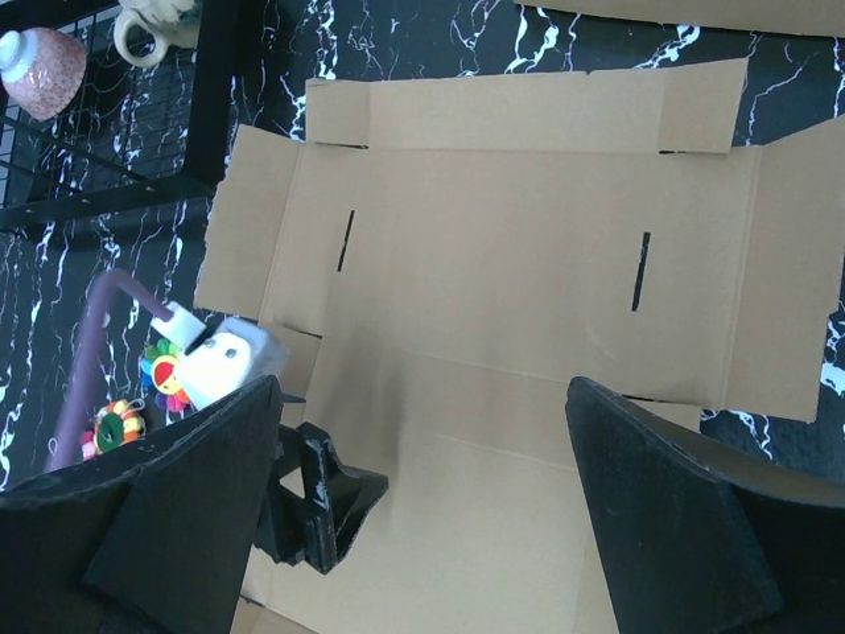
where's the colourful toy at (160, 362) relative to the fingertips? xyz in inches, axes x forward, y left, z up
(14.1, 10.3, -0.8)
